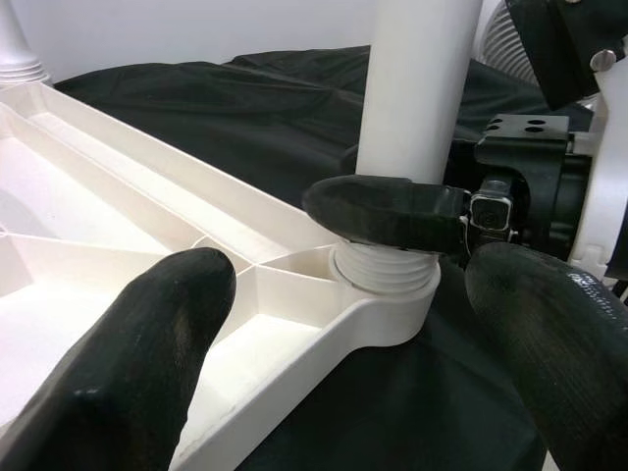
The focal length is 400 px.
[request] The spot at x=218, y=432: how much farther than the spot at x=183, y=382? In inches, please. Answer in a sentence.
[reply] Depth difference is 1.9 inches.
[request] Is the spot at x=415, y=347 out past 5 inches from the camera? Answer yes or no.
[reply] yes
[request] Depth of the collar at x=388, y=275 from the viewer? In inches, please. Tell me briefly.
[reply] Approximately 7.1 inches.
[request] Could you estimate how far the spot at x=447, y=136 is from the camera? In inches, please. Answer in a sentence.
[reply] That's 6.3 inches.
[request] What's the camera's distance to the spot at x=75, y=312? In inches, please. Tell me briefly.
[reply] About 7.6 inches from the camera.
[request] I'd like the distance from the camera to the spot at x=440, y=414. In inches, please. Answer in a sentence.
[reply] It's 7.4 inches away.
